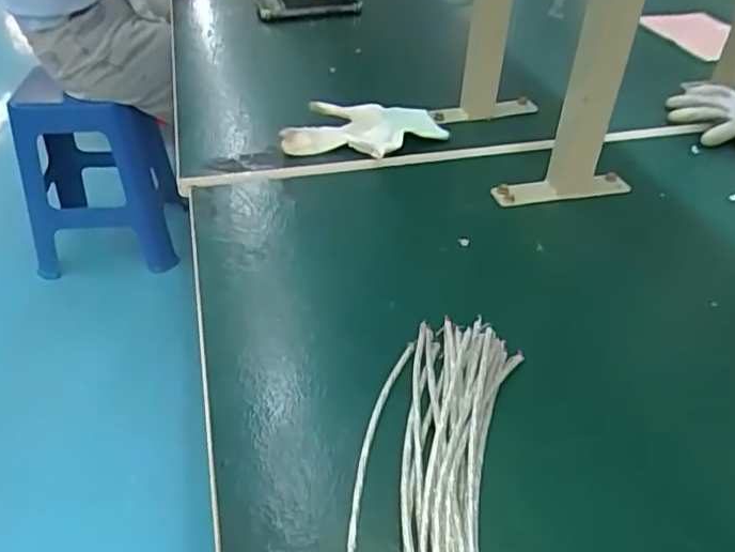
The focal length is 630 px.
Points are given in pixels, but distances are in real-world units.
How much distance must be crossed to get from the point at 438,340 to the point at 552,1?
41.3 cm

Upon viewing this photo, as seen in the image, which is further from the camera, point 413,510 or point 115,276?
point 115,276

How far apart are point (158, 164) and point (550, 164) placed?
4.862 feet

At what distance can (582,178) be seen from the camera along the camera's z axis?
23.80 inches

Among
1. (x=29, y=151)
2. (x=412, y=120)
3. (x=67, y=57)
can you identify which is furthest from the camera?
(x=29, y=151)

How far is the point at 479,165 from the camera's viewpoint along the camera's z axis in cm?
64.9

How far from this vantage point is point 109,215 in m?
1.848

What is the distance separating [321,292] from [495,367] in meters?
0.155

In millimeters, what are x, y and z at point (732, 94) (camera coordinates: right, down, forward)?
(393, -194, 718)

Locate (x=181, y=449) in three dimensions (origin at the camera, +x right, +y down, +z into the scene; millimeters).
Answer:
(-630, 587, 2049)

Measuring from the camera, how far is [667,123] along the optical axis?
0.709m

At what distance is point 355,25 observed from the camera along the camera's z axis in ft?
3.594

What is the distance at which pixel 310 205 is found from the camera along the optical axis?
596 millimetres

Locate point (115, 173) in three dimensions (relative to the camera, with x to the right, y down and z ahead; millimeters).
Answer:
(-782, -316, 1917)

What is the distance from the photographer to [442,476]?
1.109 feet

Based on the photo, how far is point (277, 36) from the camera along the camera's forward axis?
1.068 m

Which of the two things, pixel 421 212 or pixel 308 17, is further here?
pixel 308 17

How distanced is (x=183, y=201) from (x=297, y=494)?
1791 mm

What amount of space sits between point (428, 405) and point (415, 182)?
0.293 metres

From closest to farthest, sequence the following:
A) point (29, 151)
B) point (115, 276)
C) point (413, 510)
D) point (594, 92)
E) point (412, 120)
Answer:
1. point (413, 510)
2. point (594, 92)
3. point (412, 120)
4. point (29, 151)
5. point (115, 276)

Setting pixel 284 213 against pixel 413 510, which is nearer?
pixel 413 510

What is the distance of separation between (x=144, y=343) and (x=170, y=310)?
6.84 inches

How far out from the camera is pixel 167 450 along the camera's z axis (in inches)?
80.40
